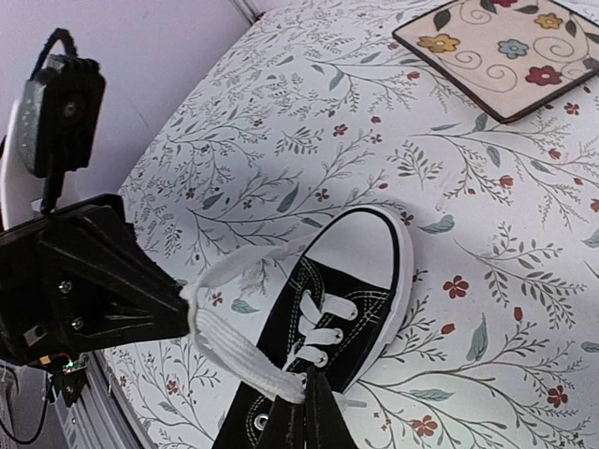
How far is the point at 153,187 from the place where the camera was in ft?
1.510

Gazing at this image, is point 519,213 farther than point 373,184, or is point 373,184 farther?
point 373,184

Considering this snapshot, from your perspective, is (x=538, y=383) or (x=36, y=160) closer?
(x=36, y=160)

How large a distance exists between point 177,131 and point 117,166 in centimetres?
18.7

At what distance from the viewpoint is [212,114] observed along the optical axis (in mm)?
475

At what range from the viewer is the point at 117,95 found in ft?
1.743

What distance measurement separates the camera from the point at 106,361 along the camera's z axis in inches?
13.21

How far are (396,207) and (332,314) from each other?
0.367ft

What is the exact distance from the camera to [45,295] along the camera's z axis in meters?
0.119

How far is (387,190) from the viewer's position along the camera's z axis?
262mm

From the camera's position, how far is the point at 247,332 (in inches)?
10.30

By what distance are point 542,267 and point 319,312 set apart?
15.5 cm

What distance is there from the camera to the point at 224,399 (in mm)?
240

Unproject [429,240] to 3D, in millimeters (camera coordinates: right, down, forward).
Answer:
(95, 14, 224)

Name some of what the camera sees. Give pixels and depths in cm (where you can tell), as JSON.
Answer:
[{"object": "lace", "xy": [234, 352]}, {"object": "plate", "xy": [506, 46], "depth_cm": 25.5}, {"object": "shoe", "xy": [351, 299], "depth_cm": 18.6}]

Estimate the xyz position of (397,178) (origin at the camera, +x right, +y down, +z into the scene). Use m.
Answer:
(0.082, -0.038, 0.262)

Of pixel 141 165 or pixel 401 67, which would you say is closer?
pixel 401 67

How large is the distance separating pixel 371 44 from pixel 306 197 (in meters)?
0.242
